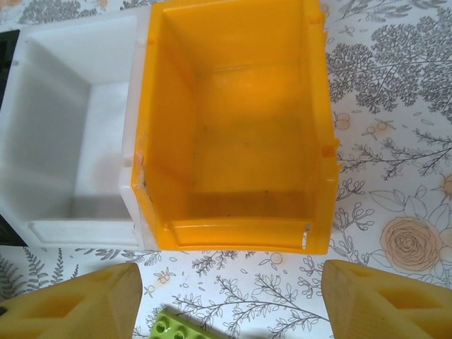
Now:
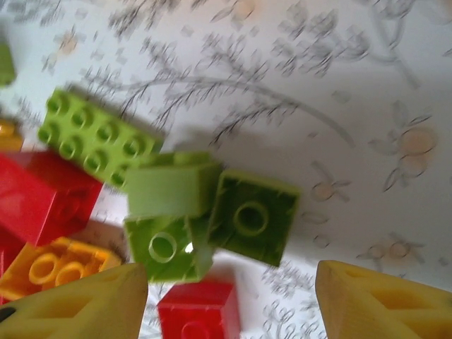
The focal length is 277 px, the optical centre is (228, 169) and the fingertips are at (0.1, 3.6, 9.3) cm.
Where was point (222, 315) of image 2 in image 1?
out of view
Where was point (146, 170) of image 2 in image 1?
out of view
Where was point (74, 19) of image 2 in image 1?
[168, 262]
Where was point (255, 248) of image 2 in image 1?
out of view
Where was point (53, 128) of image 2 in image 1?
out of view
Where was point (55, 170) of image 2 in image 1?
out of view
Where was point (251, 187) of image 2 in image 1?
out of view
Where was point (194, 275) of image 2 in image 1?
out of view
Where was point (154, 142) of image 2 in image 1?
out of view
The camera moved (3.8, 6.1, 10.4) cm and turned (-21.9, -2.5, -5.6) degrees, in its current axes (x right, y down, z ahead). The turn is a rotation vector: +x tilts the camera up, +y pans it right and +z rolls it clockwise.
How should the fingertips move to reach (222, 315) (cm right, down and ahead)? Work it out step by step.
Match in image 1: out of view, so can't triangulate
Estimated depth: about 11.5 cm
Right of the camera = (x - centre x) * depth / focal length = (222 - 228) * 11.5 / 277 = -0.2 cm
Down from the camera = (y - centre y) * depth / focal length = (315 - 169) * 11.5 / 277 = 6.1 cm
Offset = (right, down, depth) - fingertips = (-0.2, 6.1, 11.5) - (0.1, 3.6, 9.3) = (-0.3, 2.5, 2.2) cm
Between the fingers? no
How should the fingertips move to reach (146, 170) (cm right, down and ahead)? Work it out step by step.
Match in image 1: out of view, so can't triangulate
Estimated depth: about 10.7 cm
Right of the camera = (x - centre x) * depth / focal length = (146 - 228) * 10.7 / 277 = -3.2 cm
Down from the camera = (y - centre y) * depth / focal length = (170 - 169) * 10.7 / 277 = 0.0 cm
Offset = (right, down, depth) - fingertips = (-3.2, 0.0, 10.7) - (0.1, 3.6, 9.3) = (-3.3, -3.6, 1.4) cm
Between the fingers? no
